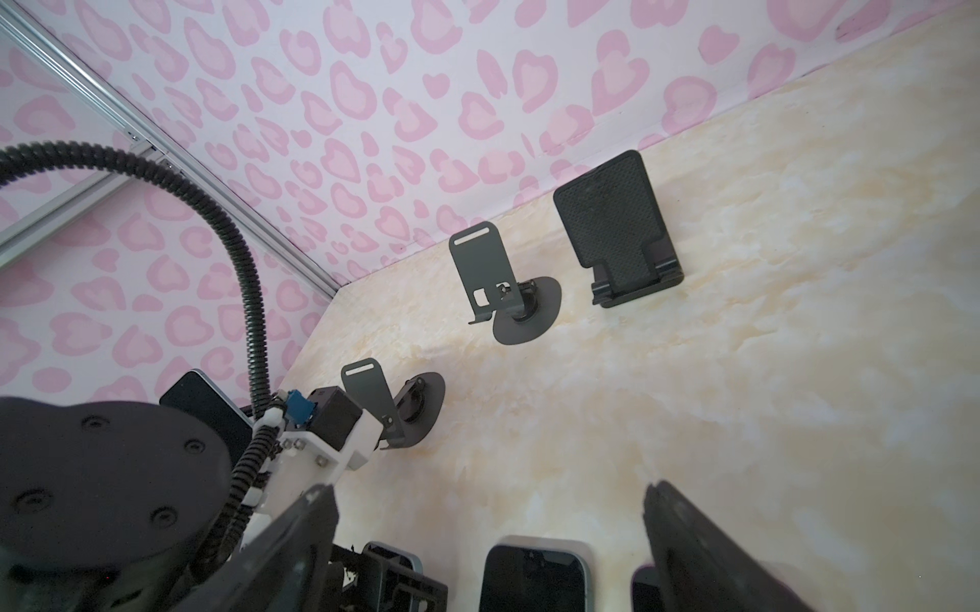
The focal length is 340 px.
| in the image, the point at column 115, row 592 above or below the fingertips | below |
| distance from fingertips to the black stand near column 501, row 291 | 23.7 cm |
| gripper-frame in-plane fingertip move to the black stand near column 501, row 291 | right 1.8 cm, then down 4.5 cm |
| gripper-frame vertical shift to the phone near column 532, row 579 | down 14.1 cm |
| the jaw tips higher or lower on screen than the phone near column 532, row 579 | higher |
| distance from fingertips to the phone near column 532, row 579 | 15.3 cm |
